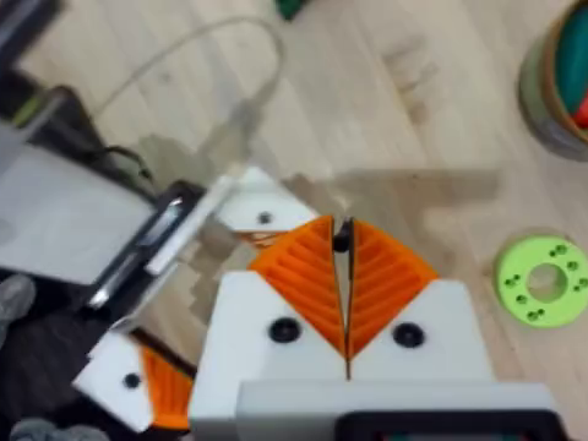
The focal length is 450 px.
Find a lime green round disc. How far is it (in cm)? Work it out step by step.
Position in the image: (553, 311)
Edge pixels: (510, 246), (579, 314)
Apparent span = √((579 − 510)² + (314 − 246)²) = 97 px
Physical span ≈ 9.2 cm
Depth = focal length × physical span / apparent span = 450 × 9.2 / 97 = 42.7 cm
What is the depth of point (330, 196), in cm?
44.7
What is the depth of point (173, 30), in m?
0.441
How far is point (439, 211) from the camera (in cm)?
44.3
